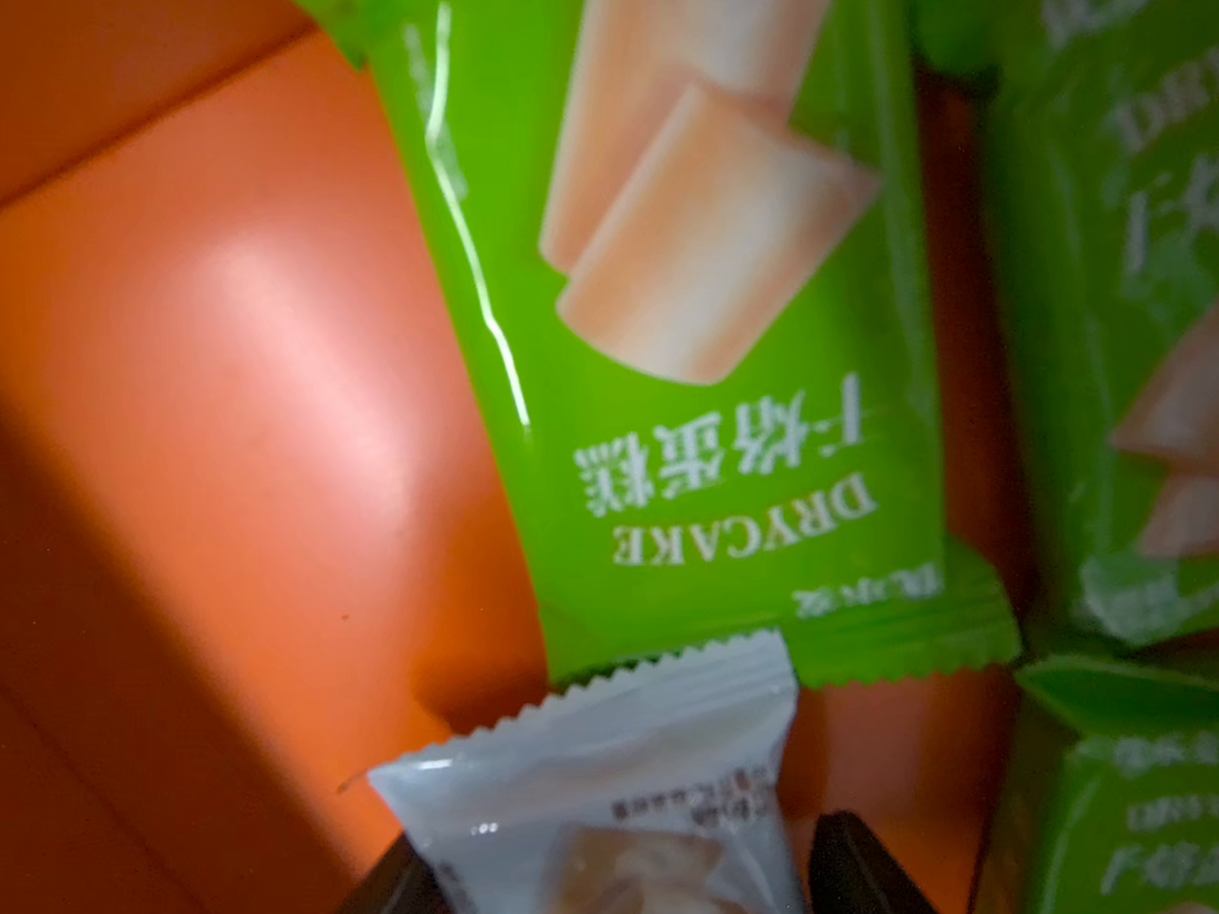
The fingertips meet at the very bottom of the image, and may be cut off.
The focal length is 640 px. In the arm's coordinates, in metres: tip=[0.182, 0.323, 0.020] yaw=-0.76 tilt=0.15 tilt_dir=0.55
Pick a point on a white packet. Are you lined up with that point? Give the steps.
White packet: at (591, 823)
Where the gripper would land: (607, 867)
Offset right in the picture ≈ -0.002 m
Offset up in the picture ≈ 0.017 m
Picture right, in the arm's axes = (cos(yaw), sin(yaw)) = (cos(-0.76), sin(-0.76)) = (0.725, -0.689)
Picture up, in the arm's axes = (-sin(yaw), cos(yaw)) = (0.689, 0.725)
Move = offset right × picture right + offset up × picture up = -0.002 × (0.725, -0.689) + 0.017 × (0.689, 0.725) = (0.010, 0.014) m
New position = tip + move = (0.182, 0.323) + (0.010, 0.014) = (0.192, 0.337) m
Distance to move = √(0.010² + 0.014²) = 0.017 m
Lined up (within 0.02 m)? 0.017 < 0.02, so yes
